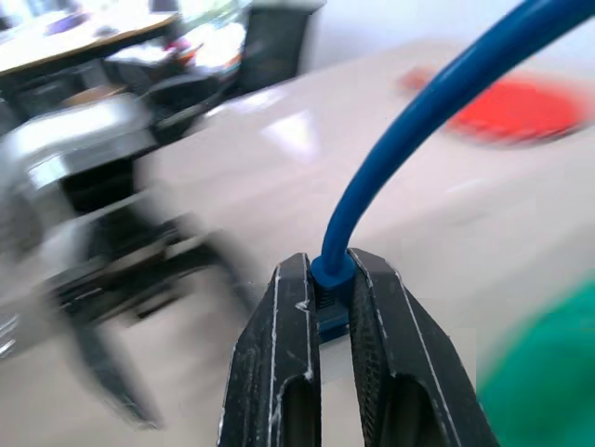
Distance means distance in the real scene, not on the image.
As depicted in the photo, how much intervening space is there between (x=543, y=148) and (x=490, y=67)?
402 millimetres

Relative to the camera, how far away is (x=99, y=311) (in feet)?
0.546

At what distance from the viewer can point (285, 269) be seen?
85 mm

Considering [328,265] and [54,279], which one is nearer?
[328,265]

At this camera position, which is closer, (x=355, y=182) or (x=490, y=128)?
(x=355, y=182)

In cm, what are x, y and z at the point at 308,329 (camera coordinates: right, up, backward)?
(0.3, -1.9, -6.5)

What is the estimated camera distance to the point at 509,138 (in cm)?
39.4

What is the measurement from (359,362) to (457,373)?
0.064 feet

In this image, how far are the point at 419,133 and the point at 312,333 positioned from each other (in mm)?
39

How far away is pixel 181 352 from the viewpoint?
235 millimetres

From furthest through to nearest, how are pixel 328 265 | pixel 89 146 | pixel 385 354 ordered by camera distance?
1. pixel 89 146
2. pixel 328 265
3. pixel 385 354

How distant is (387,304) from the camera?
0.229ft

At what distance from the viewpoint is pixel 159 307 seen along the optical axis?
0.642 ft

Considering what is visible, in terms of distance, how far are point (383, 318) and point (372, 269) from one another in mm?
17

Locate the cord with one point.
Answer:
(418, 141)

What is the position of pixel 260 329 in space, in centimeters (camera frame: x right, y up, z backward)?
(-0.6, -1.9, -6.7)

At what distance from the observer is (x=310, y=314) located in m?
0.069

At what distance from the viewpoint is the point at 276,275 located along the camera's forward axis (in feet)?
0.275
